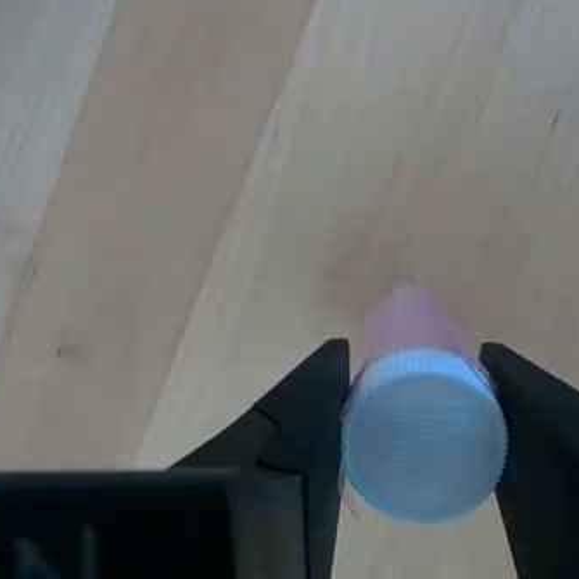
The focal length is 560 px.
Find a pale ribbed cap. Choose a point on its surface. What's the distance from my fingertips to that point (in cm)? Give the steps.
Where the fingertips would meet: pixel (421, 370), depth ≈ 11.0 cm
Pale ribbed cap: pixel (424, 426), depth ≈ 8.3 cm
Ahead = object depth − fingertip depth = 8.3 − 11.0 = -2.7 cm
Right of the fingertips ≈ -0.2 cm
Down from the fingertips ≈ 0.4 cm
Distance = √(ahead² + right² + down²) = √((-2.7)² + (-0.2)² + 0.4²) = 2.7 cm
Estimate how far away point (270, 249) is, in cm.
15.2
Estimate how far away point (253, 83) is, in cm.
14.5
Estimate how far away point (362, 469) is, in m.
0.084
